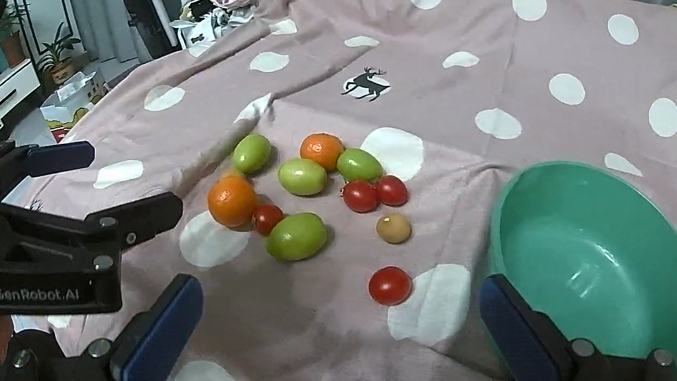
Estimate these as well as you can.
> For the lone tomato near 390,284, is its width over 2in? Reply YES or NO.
NO
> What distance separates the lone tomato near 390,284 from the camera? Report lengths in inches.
9.0in
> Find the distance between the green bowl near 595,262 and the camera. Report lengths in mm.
248mm
